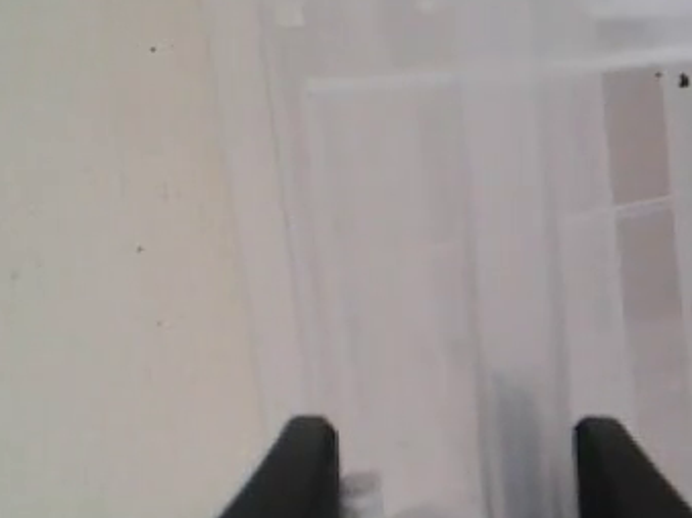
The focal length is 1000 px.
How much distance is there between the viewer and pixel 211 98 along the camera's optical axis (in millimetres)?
294

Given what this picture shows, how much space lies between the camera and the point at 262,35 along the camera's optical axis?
29.7 centimetres

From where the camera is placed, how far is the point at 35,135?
276mm

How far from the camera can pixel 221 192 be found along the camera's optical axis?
0.299 meters

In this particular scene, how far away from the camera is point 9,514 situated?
11.25 inches

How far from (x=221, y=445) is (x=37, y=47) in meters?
0.124

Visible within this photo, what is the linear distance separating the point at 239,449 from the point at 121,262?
0.068 m

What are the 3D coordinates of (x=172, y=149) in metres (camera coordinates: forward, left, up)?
(0.292, 0.049, 0.031)

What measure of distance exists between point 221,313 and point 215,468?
0.152ft

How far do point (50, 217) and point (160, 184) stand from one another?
0.099 ft

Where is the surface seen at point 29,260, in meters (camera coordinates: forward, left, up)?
(0.280, 0.083, 0.000)

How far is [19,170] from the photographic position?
276 mm

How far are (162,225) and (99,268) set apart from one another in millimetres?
21

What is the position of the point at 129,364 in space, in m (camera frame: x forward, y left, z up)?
(0.294, 0.060, -0.029)

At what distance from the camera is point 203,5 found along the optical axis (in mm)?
290

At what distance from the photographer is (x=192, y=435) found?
1.000 ft

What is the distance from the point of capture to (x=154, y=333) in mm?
297

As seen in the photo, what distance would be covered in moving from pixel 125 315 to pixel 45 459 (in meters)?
0.043
